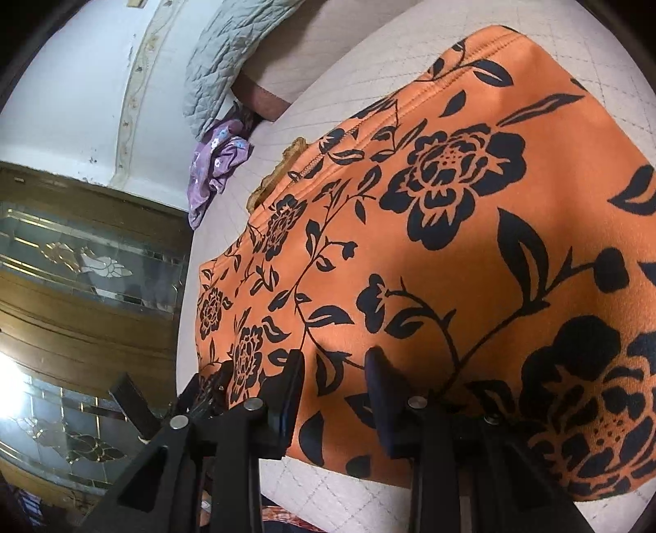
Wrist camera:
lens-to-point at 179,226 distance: 1075 mm
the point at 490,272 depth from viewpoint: 80 mm
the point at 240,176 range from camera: 458 mm
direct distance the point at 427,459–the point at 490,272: 67 mm
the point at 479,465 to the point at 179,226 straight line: 1352 mm
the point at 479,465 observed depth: 51 mm
